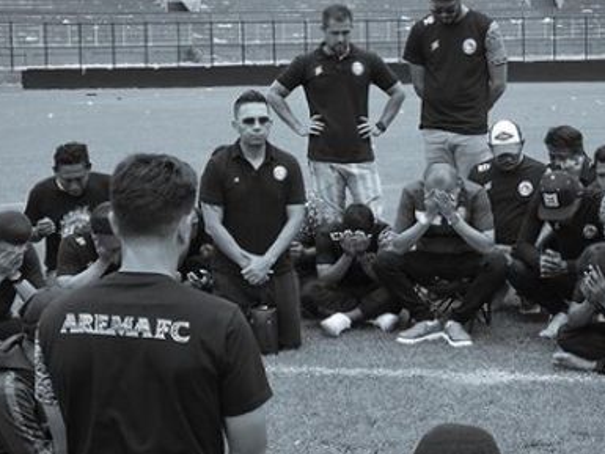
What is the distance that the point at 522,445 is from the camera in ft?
21.5

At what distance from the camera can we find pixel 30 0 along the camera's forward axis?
2096 inches

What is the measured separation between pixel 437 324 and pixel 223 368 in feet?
18.5

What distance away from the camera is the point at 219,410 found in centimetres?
373

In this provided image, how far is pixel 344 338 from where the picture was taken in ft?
30.4

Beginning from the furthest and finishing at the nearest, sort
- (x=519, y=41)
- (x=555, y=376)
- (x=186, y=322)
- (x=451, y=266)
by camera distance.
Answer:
(x=519, y=41) → (x=451, y=266) → (x=555, y=376) → (x=186, y=322)

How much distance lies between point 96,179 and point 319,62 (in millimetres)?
2226

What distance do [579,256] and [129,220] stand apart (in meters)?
5.64

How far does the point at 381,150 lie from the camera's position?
19672 mm

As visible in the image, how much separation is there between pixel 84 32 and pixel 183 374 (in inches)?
1834

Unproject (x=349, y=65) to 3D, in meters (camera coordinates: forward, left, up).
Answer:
(10.72, -0.39, 1.34)

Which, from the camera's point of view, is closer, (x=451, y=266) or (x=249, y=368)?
(x=249, y=368)

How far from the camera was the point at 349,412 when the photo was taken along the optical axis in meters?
7.24

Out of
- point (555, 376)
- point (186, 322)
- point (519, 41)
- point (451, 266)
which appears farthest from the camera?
point (519, 41)

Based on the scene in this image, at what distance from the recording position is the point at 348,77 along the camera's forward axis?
35.3 feet

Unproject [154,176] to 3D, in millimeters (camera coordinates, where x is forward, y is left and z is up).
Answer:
(3665, 417, 142)

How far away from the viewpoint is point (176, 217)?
370 cm

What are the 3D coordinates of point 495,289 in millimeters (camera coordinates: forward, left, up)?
(9134, -1352, -439)

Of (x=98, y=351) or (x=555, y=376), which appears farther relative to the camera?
(x=555, y=376)

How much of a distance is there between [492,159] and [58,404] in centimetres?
663

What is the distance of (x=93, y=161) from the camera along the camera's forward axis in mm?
18211

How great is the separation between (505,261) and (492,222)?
19.2 inches

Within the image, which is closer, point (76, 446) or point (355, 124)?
point (76, 446)
